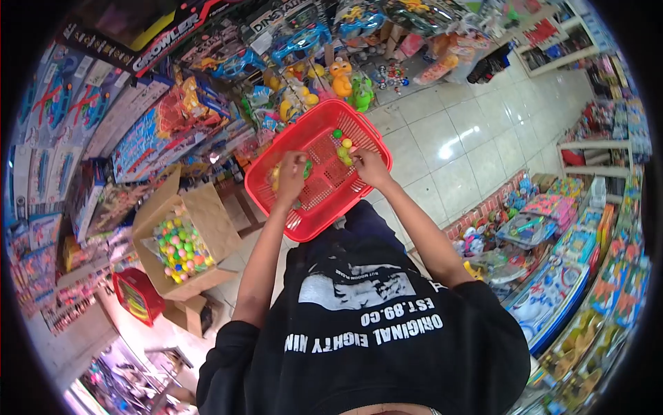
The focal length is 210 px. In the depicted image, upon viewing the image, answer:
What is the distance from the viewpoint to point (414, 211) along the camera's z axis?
0.466 m

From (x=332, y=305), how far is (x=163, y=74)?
637mm

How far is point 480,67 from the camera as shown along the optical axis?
37.70 inches

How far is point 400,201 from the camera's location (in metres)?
0.489

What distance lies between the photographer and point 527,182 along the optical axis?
135.7 cm

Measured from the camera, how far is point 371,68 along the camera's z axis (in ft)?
4.085

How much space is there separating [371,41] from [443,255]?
136.0 cm

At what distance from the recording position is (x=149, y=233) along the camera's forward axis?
756 mm

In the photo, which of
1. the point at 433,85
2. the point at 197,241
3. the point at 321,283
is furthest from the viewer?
the point at 433,85

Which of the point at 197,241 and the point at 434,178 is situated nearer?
the point at 197,241

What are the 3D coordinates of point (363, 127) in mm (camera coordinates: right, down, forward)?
(91, -236, 585)

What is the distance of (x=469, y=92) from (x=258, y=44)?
5.981 feet

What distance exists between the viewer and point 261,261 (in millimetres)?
450

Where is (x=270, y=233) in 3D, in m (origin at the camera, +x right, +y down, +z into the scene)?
(-0.146, 0.060, 0.488)

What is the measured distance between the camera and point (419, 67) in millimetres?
1289

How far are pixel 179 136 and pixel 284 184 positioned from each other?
0.348 metres

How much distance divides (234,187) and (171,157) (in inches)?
28.75

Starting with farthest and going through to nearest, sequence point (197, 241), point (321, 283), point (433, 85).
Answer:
point (433, 85), point (197, 241), point (321, 283)

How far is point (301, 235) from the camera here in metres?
0.633

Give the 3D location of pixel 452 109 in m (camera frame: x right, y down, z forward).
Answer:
(0.992, -0.815, 1.413)

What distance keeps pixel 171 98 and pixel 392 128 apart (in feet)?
4.548

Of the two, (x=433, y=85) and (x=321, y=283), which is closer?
(x=321, y=283)
